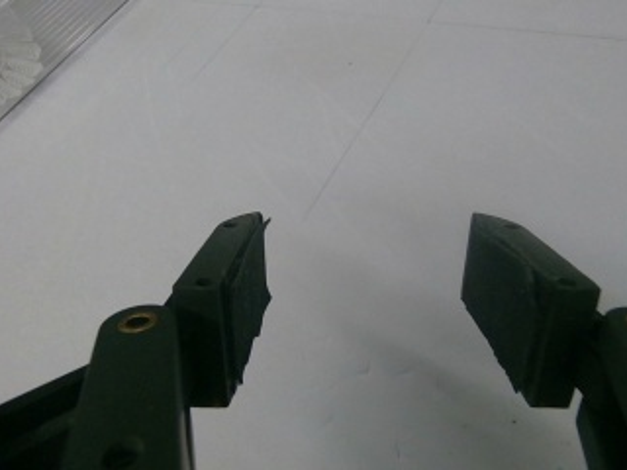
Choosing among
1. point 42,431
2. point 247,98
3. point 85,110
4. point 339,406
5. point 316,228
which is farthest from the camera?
point 85,110

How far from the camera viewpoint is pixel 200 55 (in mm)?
268

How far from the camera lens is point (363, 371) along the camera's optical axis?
14.2cm

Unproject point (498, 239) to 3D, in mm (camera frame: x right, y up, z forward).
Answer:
(38, -1, 86)

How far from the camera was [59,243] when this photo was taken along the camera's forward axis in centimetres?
21.5

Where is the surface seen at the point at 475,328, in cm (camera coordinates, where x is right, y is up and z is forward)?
(5.4, -3.1, 13.9)

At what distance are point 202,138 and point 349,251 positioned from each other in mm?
110

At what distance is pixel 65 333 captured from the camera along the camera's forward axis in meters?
0.185

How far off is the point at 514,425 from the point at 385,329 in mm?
48

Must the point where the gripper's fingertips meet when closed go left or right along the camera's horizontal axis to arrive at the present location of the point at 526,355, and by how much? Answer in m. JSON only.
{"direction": "right", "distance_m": 0.024}

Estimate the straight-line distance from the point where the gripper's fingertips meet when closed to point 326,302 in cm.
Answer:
5.1

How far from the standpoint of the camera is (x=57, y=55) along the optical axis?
31.9cm

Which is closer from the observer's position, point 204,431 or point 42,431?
point 42,431

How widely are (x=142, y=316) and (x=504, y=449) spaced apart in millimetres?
108

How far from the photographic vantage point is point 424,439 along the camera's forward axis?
0.127 m

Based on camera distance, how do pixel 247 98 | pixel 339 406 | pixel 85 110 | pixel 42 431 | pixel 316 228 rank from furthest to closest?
pixel 85 110
pixel 247 98
pixel 316 228
pixel 339 406
pixel 42 431

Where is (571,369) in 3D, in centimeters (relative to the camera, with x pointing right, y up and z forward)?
(4.4, -2.3, 7.1)

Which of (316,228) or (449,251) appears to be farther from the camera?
(316,228)

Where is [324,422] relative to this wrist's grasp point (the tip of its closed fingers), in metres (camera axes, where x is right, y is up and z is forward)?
(-0.010, -0.054, 0.025)

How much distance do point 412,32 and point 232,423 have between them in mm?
207

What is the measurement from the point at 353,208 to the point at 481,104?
0.076m

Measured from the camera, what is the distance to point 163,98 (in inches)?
10.03

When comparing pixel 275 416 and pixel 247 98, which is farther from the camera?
pixel 247 98

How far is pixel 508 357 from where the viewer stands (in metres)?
0.081

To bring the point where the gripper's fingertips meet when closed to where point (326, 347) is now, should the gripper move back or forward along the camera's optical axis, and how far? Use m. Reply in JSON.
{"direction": "forward", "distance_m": 0.038}

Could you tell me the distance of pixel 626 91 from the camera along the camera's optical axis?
171 millimetres

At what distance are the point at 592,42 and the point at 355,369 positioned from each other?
0.182m
